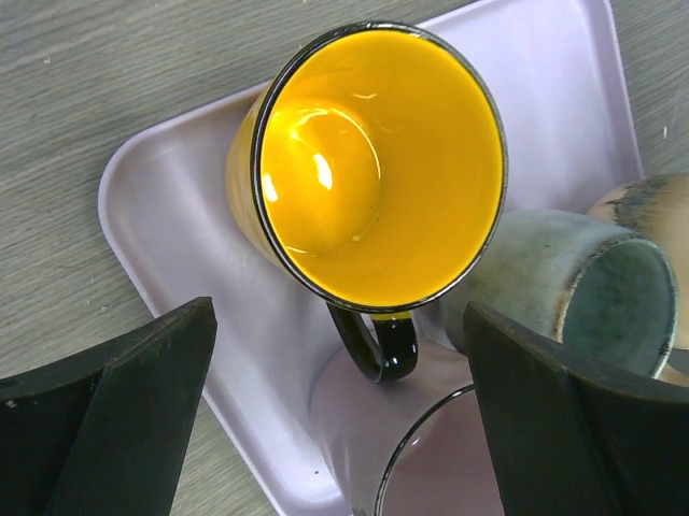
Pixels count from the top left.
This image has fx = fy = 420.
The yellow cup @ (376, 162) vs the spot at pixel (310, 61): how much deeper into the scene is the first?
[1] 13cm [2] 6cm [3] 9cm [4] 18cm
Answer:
3
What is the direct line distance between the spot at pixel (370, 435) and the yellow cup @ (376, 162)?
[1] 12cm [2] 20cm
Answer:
1
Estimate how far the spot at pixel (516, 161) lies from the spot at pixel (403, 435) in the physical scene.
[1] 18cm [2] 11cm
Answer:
1
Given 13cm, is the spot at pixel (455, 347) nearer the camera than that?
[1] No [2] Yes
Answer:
1
